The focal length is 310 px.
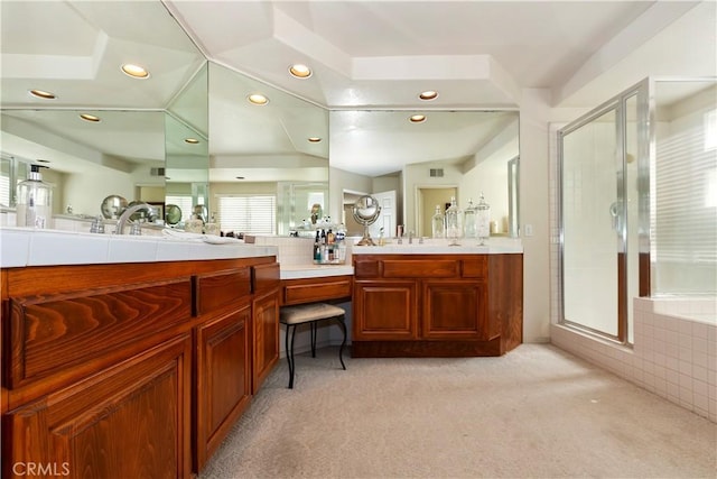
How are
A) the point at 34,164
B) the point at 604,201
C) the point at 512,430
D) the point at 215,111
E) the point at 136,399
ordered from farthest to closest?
the point at 604,201 > the point at 215,111 > the point at 512,430 > the point at 34,164 > the point at 136,399

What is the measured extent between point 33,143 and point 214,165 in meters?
1.05

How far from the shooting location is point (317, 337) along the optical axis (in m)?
2.59

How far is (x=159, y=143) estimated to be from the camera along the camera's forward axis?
1.62m

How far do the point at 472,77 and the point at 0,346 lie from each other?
8.59 ft

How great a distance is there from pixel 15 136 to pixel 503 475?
2.06 metres

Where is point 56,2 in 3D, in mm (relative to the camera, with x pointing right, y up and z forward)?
(-1158, 906, 1206)

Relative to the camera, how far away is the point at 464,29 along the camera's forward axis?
2.03 meters

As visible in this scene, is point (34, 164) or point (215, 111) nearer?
point (34, 164)

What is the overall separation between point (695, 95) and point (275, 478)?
3801mm

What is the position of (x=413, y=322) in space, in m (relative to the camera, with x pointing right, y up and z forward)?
(0.40, -0.60, 2.29)

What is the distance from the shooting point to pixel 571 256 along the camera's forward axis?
275cm

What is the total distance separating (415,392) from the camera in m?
1.78

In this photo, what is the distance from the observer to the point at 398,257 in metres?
2.32

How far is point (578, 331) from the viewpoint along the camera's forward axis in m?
2.45

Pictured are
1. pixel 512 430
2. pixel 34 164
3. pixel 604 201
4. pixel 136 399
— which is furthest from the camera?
pixel 604 201

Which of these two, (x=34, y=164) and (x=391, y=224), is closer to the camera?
(x=34, y=164)

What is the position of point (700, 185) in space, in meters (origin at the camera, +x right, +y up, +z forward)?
(2.74, 0.43, 2.51)

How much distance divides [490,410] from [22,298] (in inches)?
69.9

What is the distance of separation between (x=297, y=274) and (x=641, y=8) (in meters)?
2.59

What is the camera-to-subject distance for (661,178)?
2.45m

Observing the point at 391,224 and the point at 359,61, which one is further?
the point at 391,224

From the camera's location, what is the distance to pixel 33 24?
1.11m
